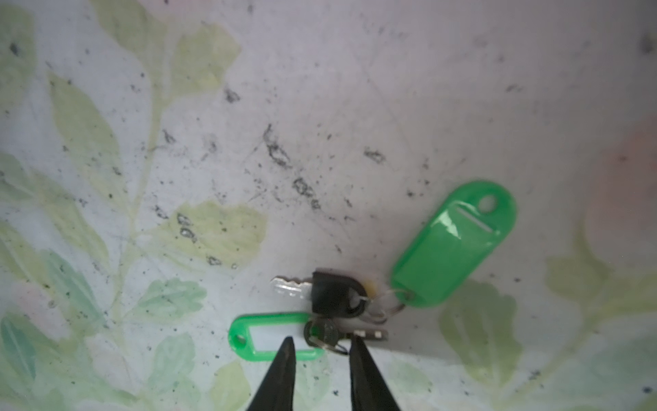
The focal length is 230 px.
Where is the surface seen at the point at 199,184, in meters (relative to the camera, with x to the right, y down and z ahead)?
(-0.048, -0.011, 0.090)

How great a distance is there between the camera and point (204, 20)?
0.234ft

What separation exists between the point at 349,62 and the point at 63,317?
0.641ft

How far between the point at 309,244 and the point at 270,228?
16 millimetres

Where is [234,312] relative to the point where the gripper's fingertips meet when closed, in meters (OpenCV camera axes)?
(-0.042, -0.008, 0.013)

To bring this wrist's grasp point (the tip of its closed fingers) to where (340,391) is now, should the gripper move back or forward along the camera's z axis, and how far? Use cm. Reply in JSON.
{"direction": "forward", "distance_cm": 1.8}

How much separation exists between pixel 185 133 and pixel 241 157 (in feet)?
0.07

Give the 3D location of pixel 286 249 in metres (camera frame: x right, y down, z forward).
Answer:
(-0.014, 0.013, 0.092)

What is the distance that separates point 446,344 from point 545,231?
5.3 cm

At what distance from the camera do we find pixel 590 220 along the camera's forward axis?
7.1 cm

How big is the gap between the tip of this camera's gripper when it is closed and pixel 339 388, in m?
0.03

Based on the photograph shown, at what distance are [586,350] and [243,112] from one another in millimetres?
148

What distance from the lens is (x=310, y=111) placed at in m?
0.07

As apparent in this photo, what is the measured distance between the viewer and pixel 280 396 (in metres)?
0.07

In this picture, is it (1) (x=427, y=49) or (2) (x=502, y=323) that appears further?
(2) (x=502, y=323)

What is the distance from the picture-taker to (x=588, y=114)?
6.3 centimetres

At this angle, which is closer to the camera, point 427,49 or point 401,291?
point 427,49

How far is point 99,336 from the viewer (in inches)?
5.19

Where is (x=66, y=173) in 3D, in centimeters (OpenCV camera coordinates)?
(-11.0, -1.7, 9.8)

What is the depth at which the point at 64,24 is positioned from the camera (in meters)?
0.08

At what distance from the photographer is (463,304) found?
8.7 centimetres

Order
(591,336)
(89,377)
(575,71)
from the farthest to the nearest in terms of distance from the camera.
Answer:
1. (89,377)
2. (591,336)
3. (575,71)

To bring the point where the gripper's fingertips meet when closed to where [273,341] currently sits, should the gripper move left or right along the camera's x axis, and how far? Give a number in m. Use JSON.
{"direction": "left", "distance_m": 0.024}

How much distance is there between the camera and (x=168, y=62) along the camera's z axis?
0.08 metres

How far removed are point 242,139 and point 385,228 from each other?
0.193 ft

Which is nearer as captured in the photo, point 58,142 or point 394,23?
point 394,23

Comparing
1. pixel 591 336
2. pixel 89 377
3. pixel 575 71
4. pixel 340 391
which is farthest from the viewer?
pixel 89 377
